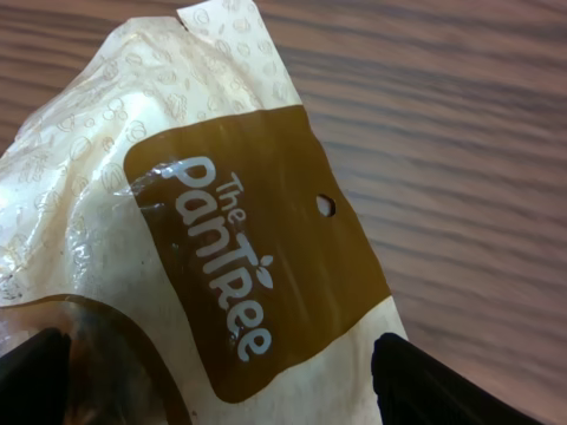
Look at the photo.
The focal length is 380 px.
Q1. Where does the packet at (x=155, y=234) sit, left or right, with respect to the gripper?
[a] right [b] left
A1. [b] left

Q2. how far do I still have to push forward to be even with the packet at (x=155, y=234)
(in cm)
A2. 1.4 cm

